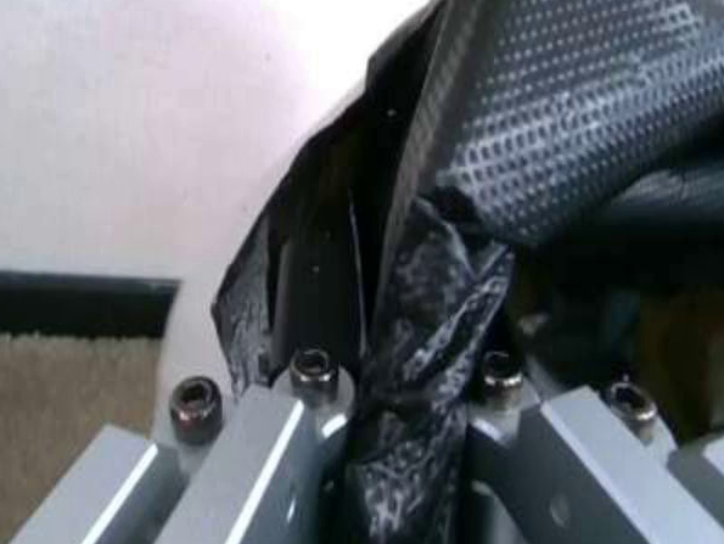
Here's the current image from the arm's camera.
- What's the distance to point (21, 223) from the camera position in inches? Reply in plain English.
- Around 16.1 inches.
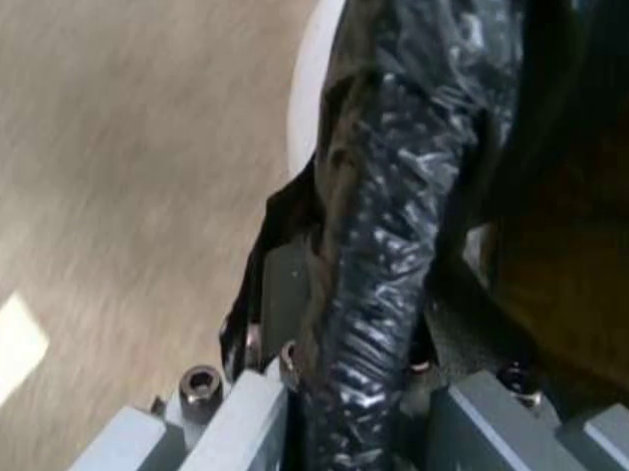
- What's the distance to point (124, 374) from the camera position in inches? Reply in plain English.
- Around 10.5 inches.
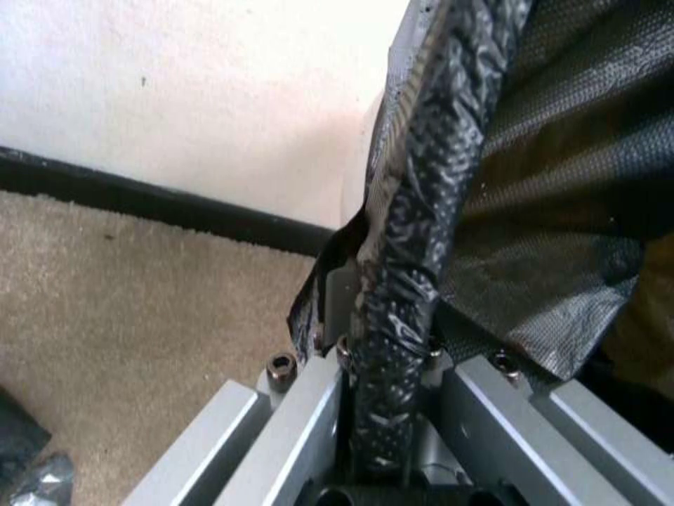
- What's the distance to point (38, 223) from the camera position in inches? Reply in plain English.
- Around 15.8 inches.
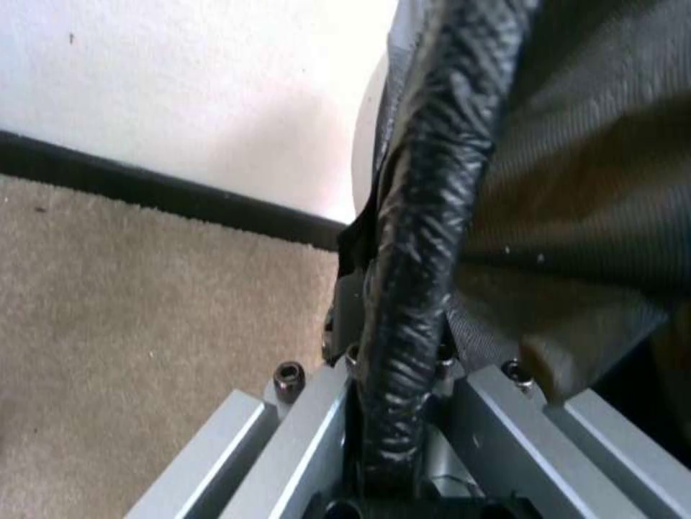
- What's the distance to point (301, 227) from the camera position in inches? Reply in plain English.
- Around 22.4 inches.
